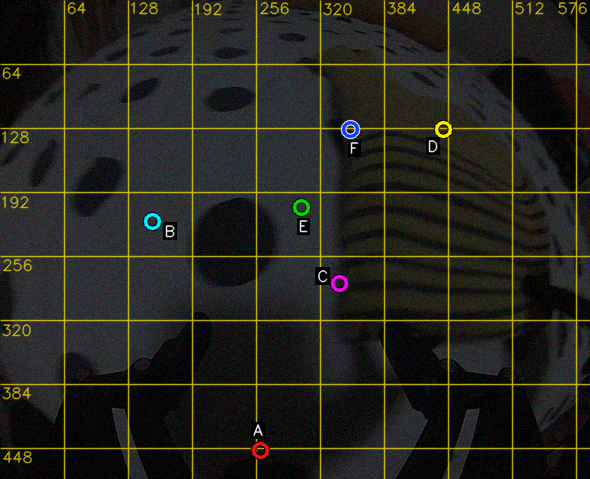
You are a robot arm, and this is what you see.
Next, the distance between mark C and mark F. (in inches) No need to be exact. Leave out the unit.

5

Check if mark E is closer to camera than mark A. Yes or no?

No

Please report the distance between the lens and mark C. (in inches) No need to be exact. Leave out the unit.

6

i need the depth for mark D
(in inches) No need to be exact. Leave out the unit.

6

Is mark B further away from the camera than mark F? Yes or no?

No

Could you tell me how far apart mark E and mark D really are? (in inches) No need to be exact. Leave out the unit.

6

